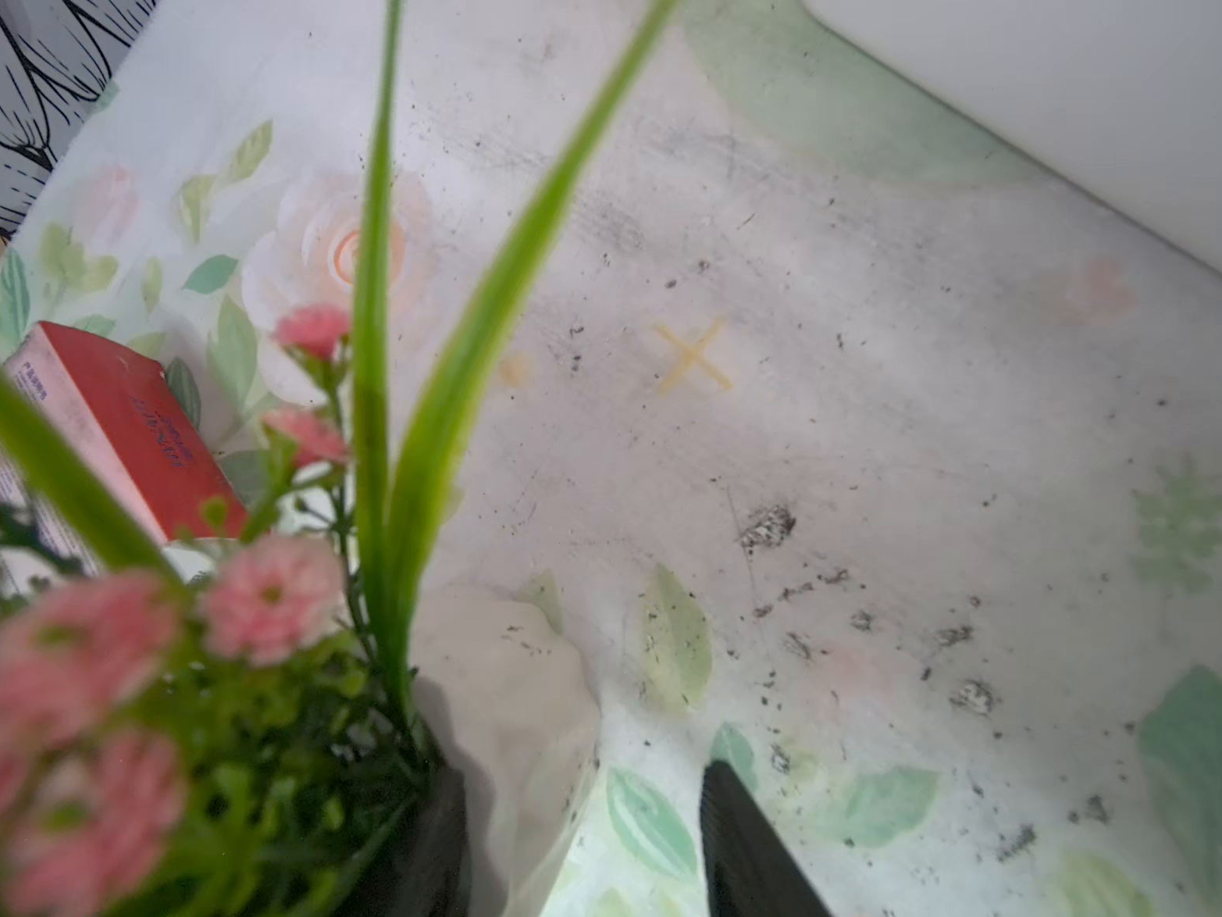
Teleop here, how wide is the green leaf seen at [646, 822] so I can set the jaws? Round it. Use a full sentence.
Answer: The span of the green leaf seen at [646, 822] from edge to edge is 2 cm.
From where this photo was taken, how far away is the green leaf seen at [646, 822]? Round it. Use a full sentence.
Answer: The image puts the green leaf seen at [646, 822] at a depth of 17 cm.
